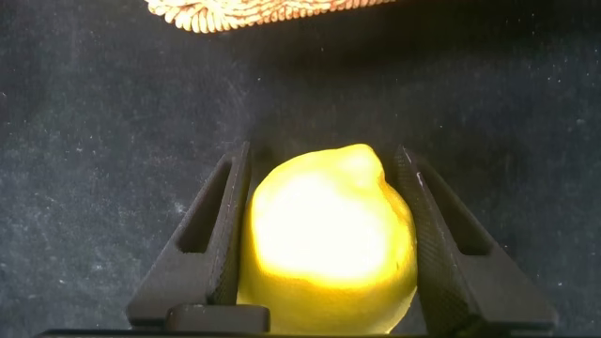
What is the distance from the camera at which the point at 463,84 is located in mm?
119

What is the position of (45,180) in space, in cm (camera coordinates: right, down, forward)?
(-11.4, 0.4, 13.6)

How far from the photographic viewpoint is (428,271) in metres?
0.10

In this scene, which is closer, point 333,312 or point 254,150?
point 333,312

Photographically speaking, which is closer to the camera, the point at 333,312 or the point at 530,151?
the point at 333,312

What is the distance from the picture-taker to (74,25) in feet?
0.38

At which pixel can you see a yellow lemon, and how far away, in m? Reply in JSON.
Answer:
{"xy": [323, 238], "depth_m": 0.094}

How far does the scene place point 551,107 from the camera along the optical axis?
12.0 centimetres

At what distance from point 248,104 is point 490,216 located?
0.12m

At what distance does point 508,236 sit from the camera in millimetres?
139

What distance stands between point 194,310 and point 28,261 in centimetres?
13.7

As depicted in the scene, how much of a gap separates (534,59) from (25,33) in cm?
19.7

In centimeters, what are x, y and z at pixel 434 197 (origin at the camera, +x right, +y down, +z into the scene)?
(4.9, 0.9, 11.0)

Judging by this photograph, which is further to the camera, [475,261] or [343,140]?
[343,140]

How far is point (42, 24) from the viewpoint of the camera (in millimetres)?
117

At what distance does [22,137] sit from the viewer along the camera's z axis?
13.1cm

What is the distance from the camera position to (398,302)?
0.10 metres

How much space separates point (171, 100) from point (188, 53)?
0.067 feet
